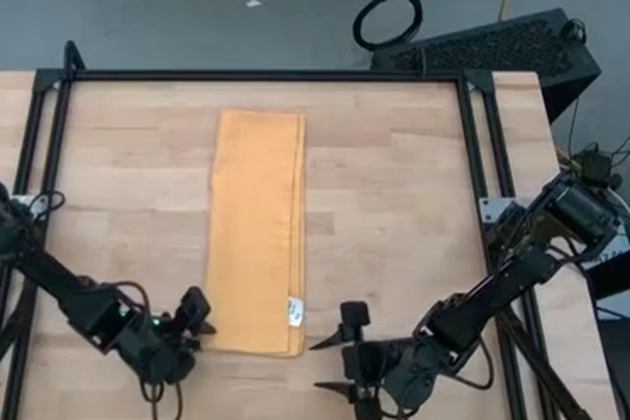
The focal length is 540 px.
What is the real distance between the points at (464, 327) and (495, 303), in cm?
6.6
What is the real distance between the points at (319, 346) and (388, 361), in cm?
12.5
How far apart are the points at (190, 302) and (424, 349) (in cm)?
36.2
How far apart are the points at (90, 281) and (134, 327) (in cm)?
9.4
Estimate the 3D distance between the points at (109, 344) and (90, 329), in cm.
3.5
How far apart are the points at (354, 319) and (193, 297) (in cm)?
26.0
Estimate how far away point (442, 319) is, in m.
0.775
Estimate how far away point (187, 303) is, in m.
0.874
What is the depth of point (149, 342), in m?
0.755
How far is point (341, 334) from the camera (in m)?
0.866
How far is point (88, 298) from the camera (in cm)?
75.3
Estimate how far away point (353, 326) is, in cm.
86.9
